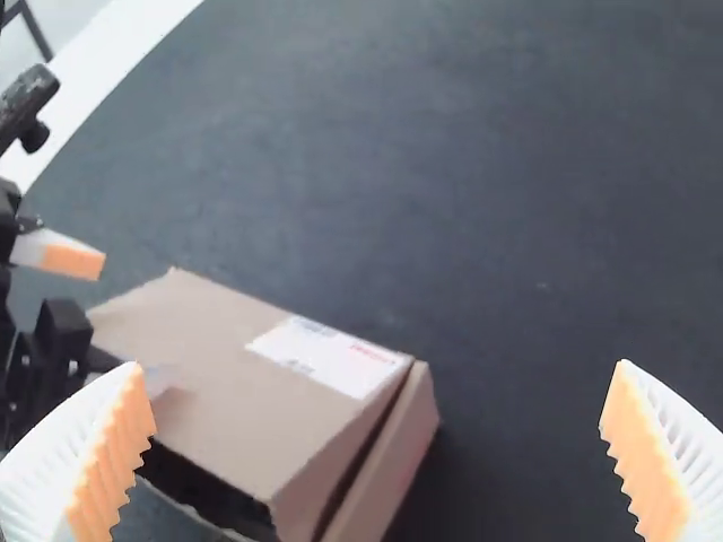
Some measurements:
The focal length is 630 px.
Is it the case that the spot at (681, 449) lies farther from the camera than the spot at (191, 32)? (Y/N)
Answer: N
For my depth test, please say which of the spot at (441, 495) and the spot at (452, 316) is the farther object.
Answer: spot at (452, 316)
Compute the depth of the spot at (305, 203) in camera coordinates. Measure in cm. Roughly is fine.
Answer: 51
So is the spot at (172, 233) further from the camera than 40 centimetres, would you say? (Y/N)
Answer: Y
